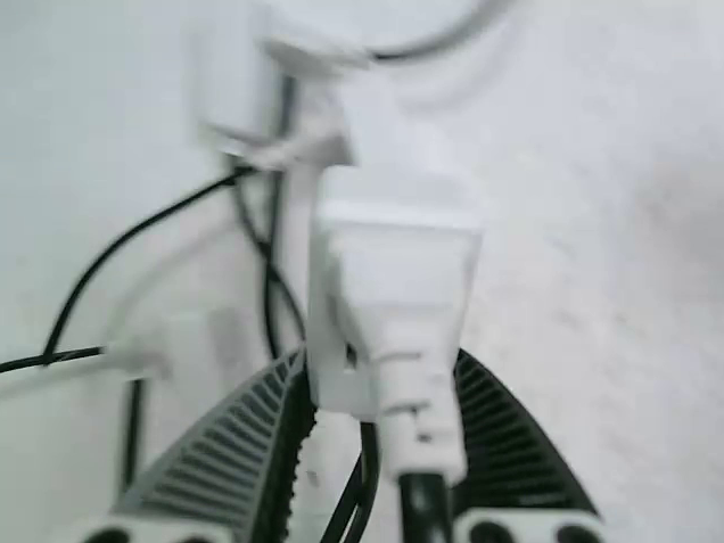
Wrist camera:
Q: I'm checking: the surface at x=24, y=142 further than 0.4 meters from the camera? Reply YES or NO.
A: NO.
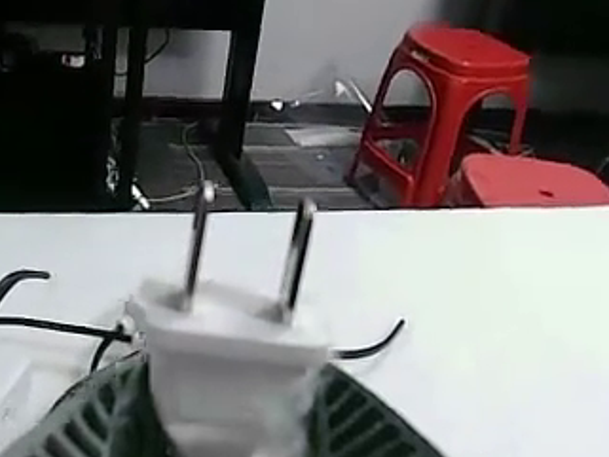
Q: I'm checking: the surface at x=382, y=192 further than 1 meter from the camera? Reply YES or NO.
A: YES.
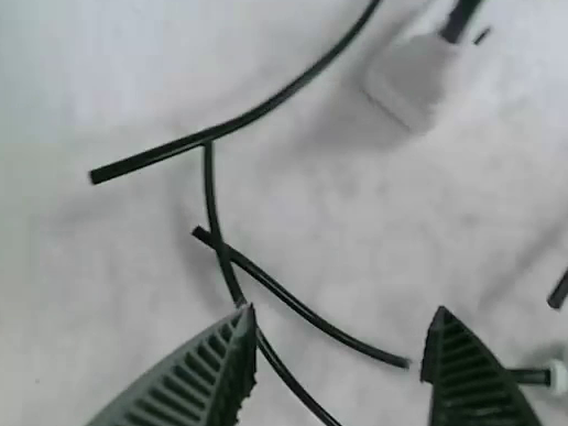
Q: I'm checking: the surface at x=346, y=383 further than 0.11 meters from the camera? Reply YES or NO.
A: YES.
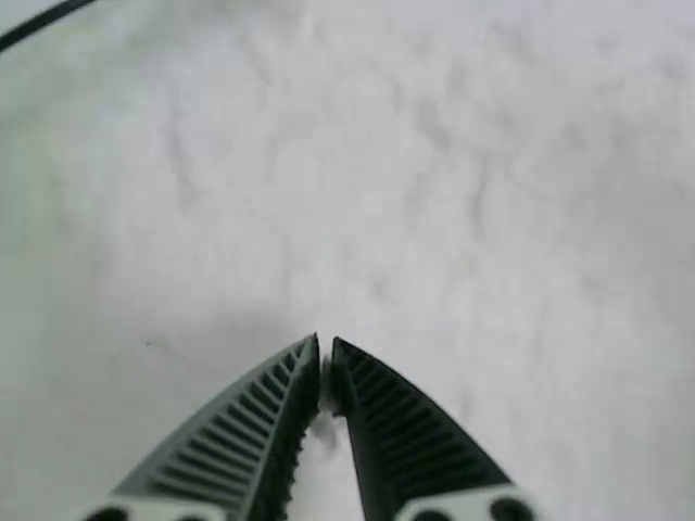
Q: I'm checking: the surface at x=425, y=213 further than 0.094 meters from the camera? Reply YES or NO.
A: YES.
